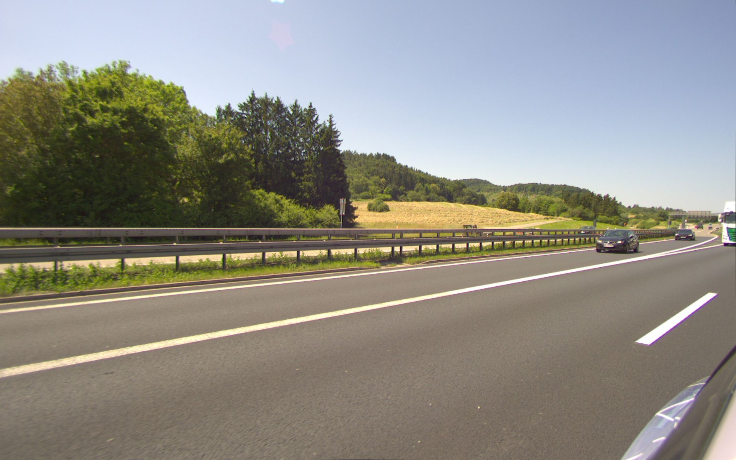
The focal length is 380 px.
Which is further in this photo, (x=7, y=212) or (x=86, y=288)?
(x=7, y=212)

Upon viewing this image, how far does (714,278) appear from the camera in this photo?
11.2 m

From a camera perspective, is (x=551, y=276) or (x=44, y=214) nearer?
(x=551, y=276)

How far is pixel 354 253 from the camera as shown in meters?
15.7

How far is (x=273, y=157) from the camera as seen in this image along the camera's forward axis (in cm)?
5815

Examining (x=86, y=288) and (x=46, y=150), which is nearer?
(x=86, y=288)

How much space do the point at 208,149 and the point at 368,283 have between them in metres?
22.1

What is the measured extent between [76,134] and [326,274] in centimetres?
1922

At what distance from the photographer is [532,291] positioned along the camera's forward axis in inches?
340

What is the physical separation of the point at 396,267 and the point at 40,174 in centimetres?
2150

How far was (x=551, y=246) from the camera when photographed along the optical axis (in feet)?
83.3

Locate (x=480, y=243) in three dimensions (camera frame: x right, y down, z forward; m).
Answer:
(6.80, 1.03, 22.06)

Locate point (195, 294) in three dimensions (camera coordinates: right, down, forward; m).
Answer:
(-3.64, 1.44, 8.26)

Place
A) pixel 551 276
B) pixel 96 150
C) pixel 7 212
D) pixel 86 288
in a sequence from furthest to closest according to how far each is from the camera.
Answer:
pixel 96 150 > pixel 7 212 > pixel 551 276 > pixel 86 288

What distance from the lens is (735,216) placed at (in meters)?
34.7

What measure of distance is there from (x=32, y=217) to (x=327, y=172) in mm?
40924

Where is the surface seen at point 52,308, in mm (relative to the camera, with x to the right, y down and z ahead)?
(-5533, 1415, 6778)

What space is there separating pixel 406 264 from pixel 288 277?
5.84m

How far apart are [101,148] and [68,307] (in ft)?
64.4

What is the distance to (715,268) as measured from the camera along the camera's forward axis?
13.9 m

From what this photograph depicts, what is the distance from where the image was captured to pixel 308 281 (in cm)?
1023

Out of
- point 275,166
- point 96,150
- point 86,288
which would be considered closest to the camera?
point 86,288

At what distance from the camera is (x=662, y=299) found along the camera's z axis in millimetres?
7776
